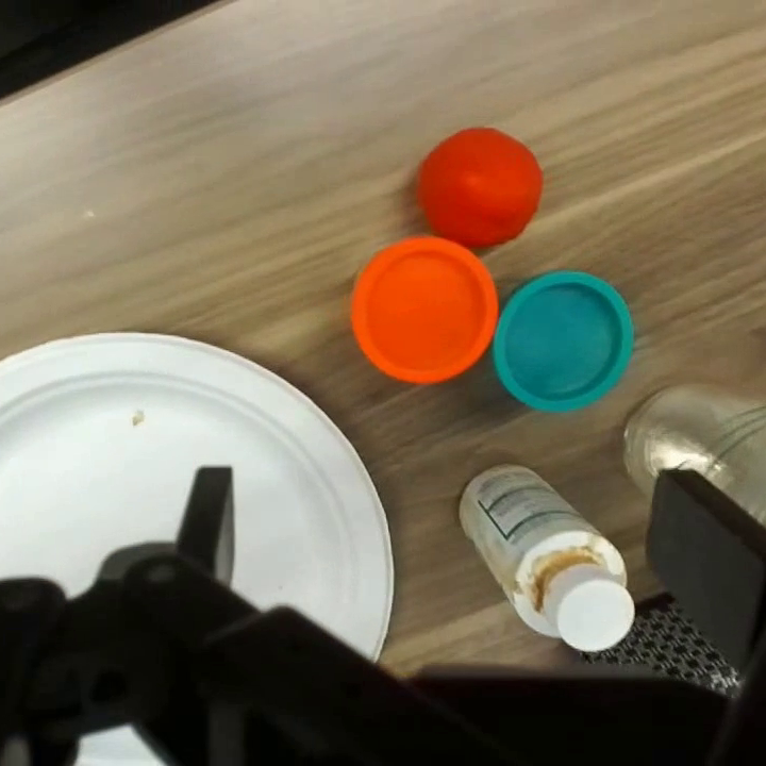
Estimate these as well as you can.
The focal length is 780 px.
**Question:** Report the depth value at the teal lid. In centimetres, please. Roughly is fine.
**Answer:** 28 centimeters

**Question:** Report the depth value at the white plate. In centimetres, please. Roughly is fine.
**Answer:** 33 centimeters

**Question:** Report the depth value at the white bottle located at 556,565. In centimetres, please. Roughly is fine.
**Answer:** 27 centimeters

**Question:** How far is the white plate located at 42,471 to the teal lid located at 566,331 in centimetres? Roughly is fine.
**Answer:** 22 centimeters

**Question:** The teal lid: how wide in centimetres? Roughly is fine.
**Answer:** 5 centimeters

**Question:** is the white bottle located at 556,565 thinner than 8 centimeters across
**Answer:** yes

